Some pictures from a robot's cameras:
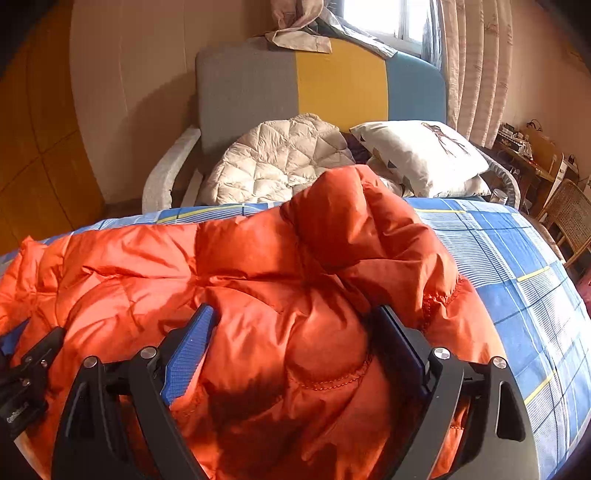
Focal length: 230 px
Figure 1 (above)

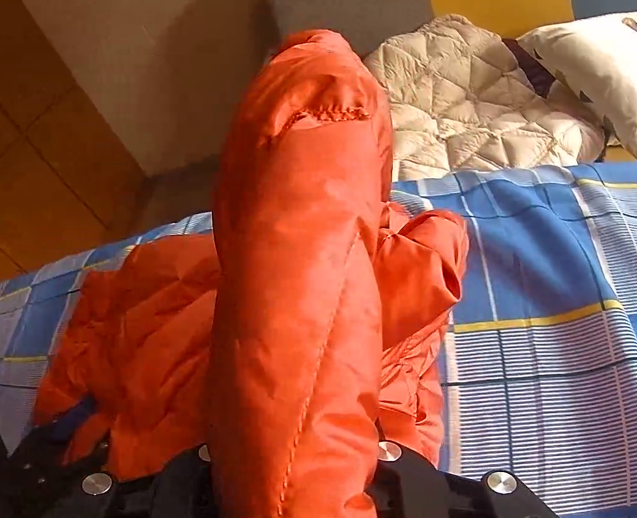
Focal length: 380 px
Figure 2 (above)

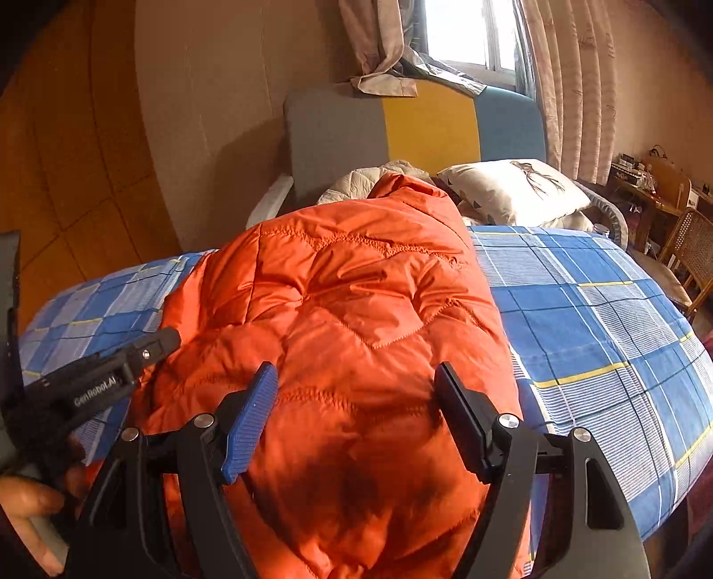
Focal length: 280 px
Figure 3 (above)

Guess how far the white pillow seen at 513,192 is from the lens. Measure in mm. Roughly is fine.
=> 630 mm.
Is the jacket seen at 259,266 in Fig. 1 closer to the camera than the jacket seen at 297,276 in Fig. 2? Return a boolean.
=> False
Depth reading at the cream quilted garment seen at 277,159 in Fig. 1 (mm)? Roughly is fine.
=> 615 mm.
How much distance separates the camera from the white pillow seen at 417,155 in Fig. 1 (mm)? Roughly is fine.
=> 507 mm.
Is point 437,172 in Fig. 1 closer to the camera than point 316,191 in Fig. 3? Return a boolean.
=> True
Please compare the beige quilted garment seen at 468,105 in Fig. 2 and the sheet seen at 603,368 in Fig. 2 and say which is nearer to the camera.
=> The sheet.
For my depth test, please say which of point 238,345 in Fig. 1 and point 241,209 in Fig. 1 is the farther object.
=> Point 241,209 in Fig. 1.
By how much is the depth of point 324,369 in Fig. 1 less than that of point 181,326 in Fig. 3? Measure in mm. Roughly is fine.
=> 69 mm.
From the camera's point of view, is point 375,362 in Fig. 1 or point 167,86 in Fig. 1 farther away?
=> Point 167,86 in Fig. 1.
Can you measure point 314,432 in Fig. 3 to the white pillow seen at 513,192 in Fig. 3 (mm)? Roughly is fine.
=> 776 mm.
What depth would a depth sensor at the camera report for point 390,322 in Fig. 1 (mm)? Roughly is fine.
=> 92 mm.
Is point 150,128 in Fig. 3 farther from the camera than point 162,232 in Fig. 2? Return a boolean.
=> True
